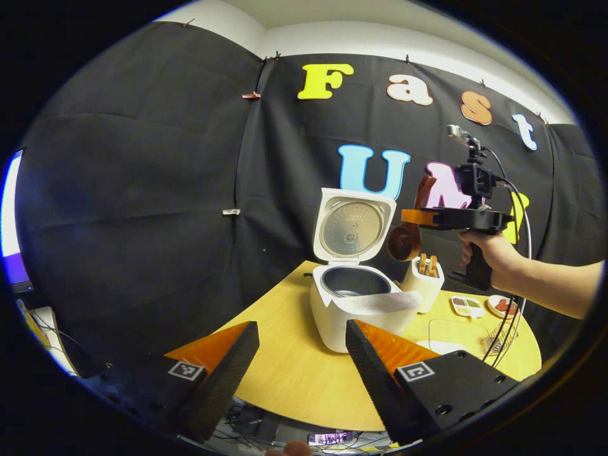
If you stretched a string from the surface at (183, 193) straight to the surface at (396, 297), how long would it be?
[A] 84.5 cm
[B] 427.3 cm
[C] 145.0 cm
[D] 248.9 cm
[A]
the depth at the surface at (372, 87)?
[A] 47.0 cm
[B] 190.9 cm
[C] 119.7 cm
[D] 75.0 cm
[D]
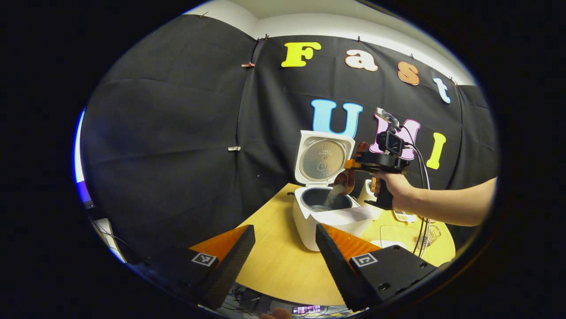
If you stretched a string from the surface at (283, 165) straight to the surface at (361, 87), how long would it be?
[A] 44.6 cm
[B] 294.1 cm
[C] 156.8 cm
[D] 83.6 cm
[D]
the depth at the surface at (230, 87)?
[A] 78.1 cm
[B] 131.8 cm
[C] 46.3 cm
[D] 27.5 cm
[A]
